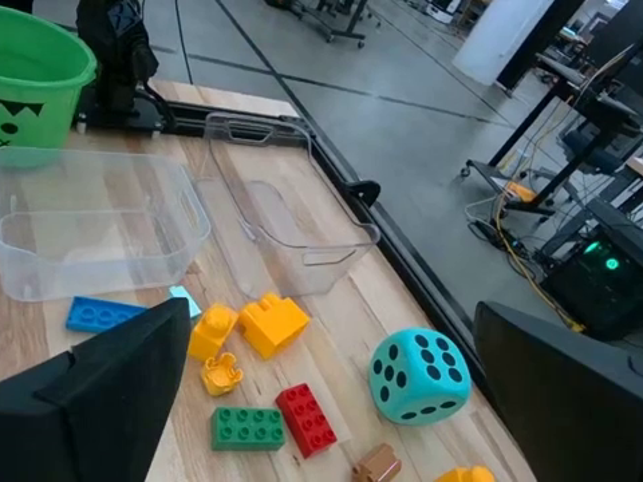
I'm curious how wide the cyan die is. Use mm. 109 mm
Could you estimate how far the cyan die is from the camera in mm? 446 mm
What's the as-the-crow-flies distance from the blue brick near [95, 315] to the cyan die near [419, 380] in mm? 330 mm
